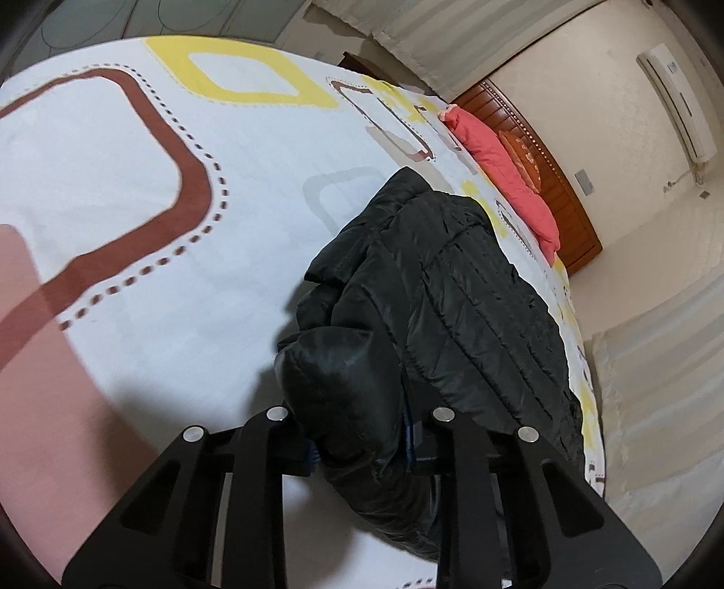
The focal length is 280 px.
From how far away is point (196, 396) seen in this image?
0.10 m

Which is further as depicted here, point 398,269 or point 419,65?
point 419,65

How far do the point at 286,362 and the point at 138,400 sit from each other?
0.07 meters

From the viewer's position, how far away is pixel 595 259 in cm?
143.1

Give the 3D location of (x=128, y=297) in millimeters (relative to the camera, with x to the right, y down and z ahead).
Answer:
(-103, 1, 92)

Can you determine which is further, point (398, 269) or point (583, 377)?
point (583, 377)

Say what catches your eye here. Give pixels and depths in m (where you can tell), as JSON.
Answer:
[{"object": "air conditioner", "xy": [678, 104]}, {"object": "bedspread", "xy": [135, 190], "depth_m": 0.109}, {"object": "wooden headboard", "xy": [543, 149], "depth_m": 1.305}, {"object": "coral-red pillow", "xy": [507, 167], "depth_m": 1.097}, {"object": "black puffer jacket", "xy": [429, 290]}]

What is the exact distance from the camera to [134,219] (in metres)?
0.10

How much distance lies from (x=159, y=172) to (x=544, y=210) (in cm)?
147.5

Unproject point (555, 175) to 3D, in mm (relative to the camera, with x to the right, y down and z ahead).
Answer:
(1222, -752, 1341)

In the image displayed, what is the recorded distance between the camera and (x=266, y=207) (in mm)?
167

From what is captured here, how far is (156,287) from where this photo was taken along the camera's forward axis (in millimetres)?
104

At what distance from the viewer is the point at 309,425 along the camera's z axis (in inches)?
3.16

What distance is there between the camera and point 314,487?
0.351 ft

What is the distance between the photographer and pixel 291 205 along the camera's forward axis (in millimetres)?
182

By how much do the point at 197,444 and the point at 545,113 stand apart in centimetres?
200.6

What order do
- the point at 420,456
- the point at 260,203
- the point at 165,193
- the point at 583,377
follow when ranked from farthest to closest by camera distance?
the point at 583,377
the point at 260,203
the point at 165,193
the point at 420,456

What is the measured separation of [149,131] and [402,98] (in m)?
0.82
